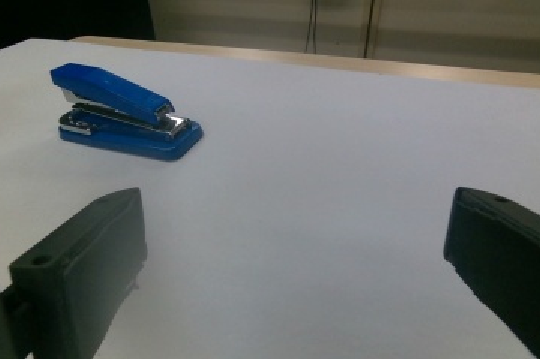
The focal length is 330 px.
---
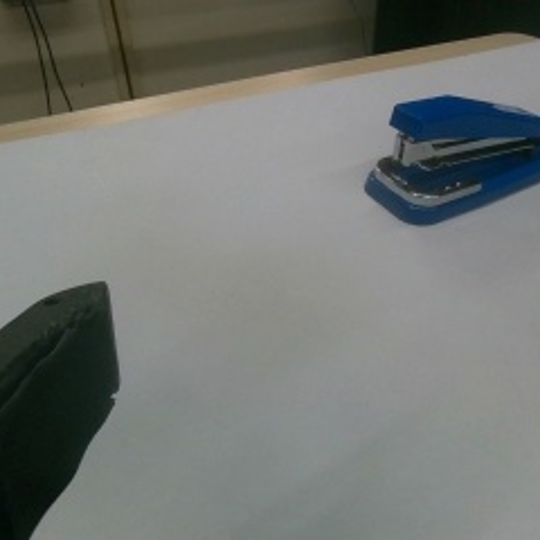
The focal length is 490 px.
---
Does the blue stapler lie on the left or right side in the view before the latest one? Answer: left
